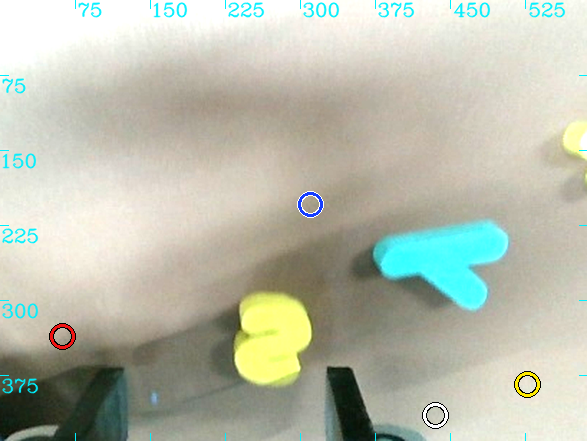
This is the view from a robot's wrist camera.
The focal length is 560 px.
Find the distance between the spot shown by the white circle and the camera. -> 17.7 centimetres
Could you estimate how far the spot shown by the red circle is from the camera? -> 15.3 centimetres
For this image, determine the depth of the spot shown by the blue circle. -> 15.0 centimetres
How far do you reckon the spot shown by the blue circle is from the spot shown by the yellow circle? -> 9.0 centimetres
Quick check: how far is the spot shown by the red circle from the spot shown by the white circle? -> 11.4 centimetres
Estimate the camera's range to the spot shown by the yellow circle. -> 17.7 centimetres
